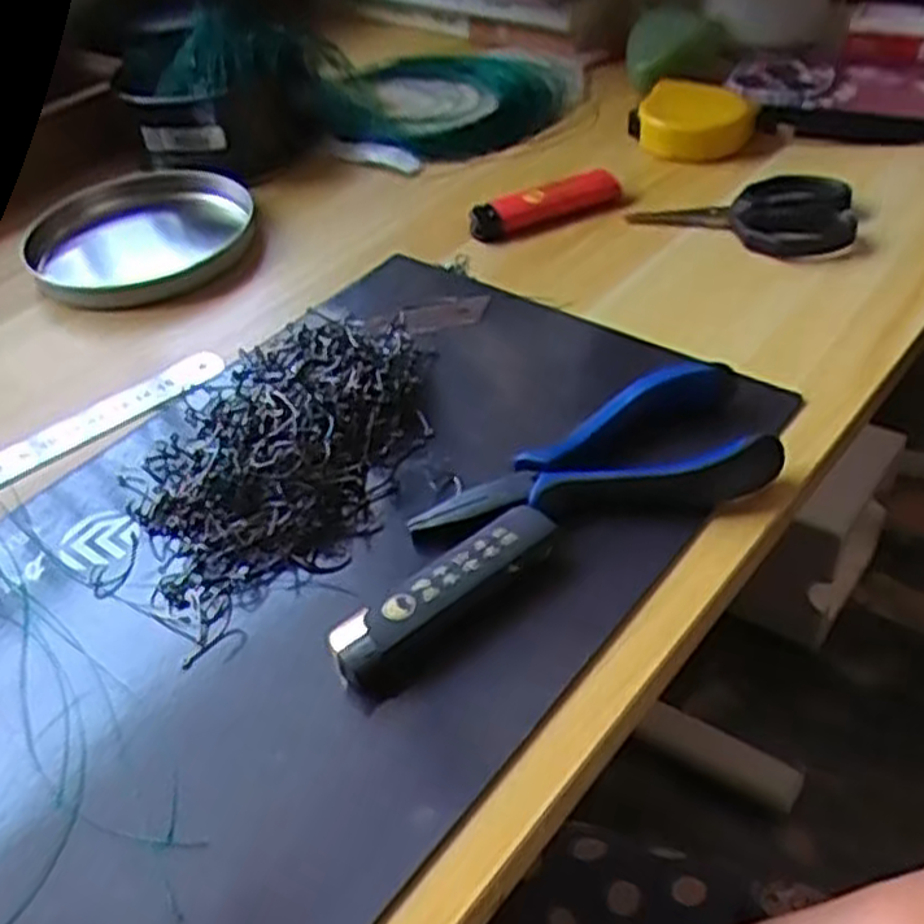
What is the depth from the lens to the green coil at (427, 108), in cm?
55.7
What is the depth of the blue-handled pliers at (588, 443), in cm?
31.3
